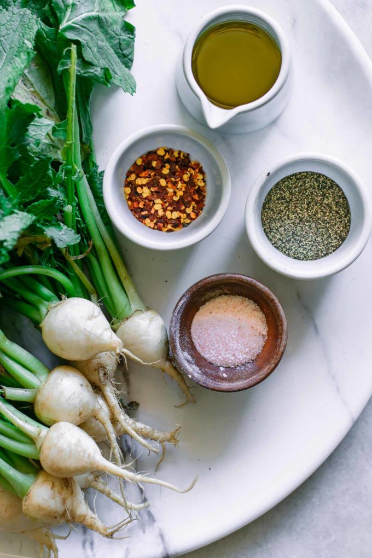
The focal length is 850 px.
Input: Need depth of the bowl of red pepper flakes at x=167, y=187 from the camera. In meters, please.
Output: 0.509 meters.
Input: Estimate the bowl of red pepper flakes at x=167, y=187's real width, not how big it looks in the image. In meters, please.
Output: 0.075 meters.
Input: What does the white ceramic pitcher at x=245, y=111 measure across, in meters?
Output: 0.066 meters.
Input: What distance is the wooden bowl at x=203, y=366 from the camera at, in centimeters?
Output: 49.6 centimeters.
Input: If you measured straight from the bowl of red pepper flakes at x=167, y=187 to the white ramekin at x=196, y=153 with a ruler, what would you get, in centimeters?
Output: 2.7 centimeters.
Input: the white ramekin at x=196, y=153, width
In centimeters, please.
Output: 7.4 centimeters.
